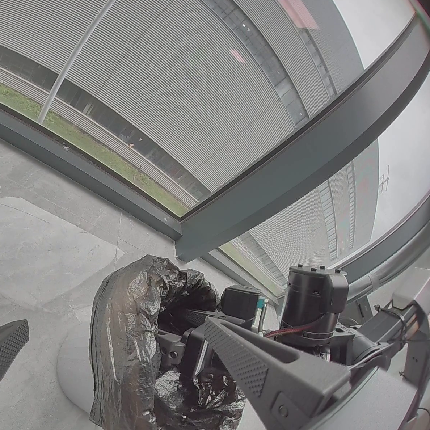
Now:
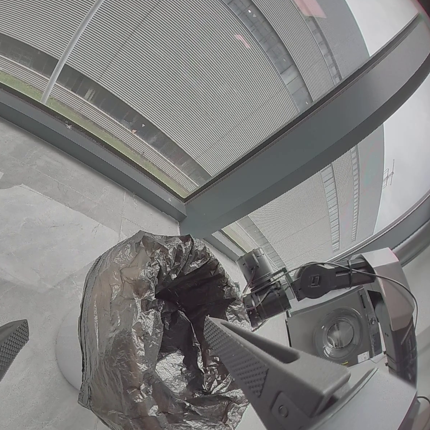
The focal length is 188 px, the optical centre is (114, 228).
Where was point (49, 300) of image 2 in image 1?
[46, 324]
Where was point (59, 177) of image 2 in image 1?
[56, 200]
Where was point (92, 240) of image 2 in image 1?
[88, 263]
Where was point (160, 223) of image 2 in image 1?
[156, 243]
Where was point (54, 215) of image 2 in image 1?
[51, 239]
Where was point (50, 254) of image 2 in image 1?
[46, 279]
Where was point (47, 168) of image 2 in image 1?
[44, 191]
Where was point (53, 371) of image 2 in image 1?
[49, 393]
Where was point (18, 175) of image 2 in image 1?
[16, 198]
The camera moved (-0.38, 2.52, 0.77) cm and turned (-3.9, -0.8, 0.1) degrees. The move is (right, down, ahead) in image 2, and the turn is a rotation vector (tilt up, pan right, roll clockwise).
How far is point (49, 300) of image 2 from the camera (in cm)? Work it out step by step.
In image 1: (46, 324)
Lens distortion: too large to triangulate
Depth: about 31.9 cm
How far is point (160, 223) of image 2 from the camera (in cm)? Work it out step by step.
In image 1: (156, 243)
Lens distortion: small
Corrected for the turn = (156, 243) rotated by (3.9, 0.8, -0.1) degrees = (159, 230)
Shift in y = 230 - 223 = 7 px, too small to triangulate
Depth: about 65.4 cm
